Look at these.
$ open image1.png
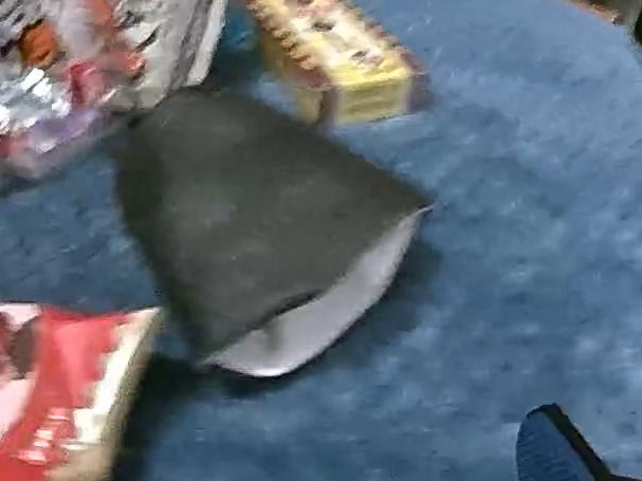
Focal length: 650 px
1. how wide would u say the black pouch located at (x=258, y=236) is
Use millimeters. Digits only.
89
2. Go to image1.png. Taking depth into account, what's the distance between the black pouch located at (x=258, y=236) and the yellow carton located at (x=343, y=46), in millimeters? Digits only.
168
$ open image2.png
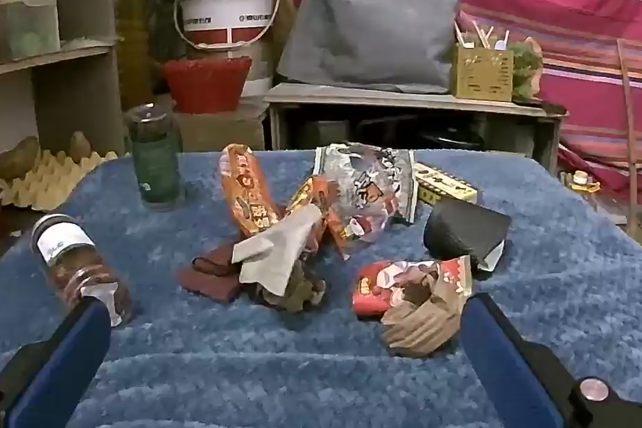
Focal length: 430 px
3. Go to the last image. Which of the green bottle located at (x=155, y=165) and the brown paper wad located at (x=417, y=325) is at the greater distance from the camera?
green bottle
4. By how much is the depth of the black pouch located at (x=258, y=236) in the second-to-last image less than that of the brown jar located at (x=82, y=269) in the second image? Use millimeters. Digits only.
145
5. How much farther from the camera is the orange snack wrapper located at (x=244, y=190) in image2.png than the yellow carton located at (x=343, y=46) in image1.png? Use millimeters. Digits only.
158
